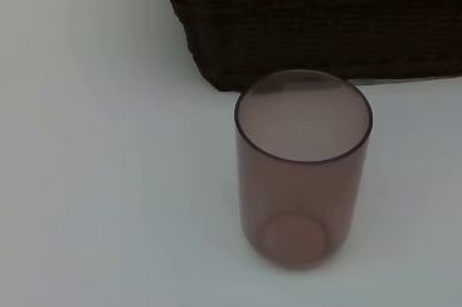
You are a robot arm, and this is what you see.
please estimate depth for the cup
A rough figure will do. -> About 35 cm.
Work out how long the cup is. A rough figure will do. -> Probably 11 cm.
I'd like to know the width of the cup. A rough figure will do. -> My estimate is 6 cm.
